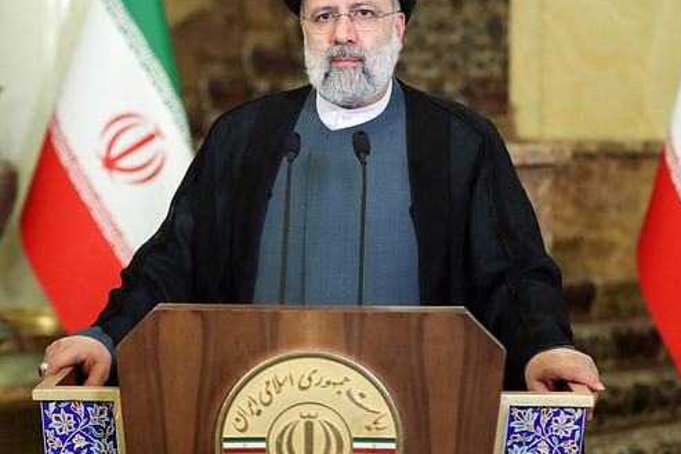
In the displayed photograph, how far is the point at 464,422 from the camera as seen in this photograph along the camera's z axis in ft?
13.2

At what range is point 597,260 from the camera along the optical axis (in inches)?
523

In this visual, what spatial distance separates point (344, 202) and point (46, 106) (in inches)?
163

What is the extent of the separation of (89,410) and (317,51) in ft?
3.95

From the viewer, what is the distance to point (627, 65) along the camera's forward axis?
1354 cm

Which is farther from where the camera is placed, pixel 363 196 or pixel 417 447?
pixel 363 196

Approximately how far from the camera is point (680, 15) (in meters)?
13.3

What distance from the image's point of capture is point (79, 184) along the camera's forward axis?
825 centimetres

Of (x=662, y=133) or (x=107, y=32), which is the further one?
(x=662, y=133)

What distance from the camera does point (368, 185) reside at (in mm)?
5287

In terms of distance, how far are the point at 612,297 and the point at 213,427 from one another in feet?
29.3

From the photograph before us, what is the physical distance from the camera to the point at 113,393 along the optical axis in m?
4.23

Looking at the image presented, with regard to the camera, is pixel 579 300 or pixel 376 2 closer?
pixel 376 2

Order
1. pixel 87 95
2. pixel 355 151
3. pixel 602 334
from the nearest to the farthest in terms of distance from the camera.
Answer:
pixel 355 151
pixel 87 95
pixel 602 334

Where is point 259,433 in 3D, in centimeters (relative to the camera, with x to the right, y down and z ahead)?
(-12, 29, 397)

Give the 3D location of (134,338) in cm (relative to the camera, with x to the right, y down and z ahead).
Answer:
(-30, 16, 406)

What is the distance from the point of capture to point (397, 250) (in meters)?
5.20

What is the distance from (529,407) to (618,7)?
9518 mm

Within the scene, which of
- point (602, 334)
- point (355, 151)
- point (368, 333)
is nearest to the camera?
point (368, 333)

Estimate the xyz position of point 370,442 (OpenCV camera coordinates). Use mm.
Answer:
(43, 304, 3959)

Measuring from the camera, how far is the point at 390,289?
206 inches

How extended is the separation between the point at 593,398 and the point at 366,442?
0.38 metres

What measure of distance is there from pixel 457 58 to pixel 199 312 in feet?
42.0
